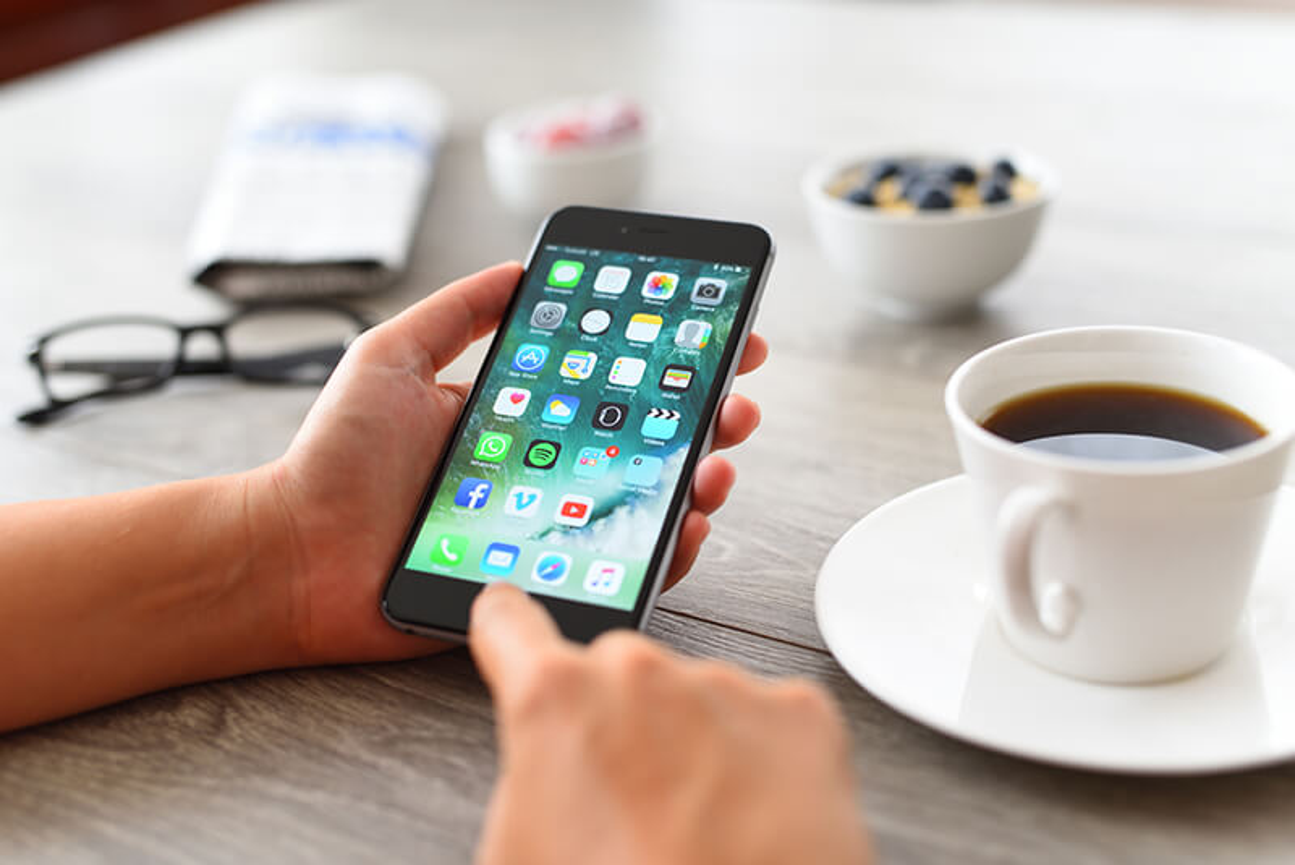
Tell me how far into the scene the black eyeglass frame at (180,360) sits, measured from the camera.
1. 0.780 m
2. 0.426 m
1.

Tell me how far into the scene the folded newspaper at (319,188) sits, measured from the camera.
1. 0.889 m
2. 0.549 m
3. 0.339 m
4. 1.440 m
1.

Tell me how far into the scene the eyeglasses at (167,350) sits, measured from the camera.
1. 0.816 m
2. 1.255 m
1.

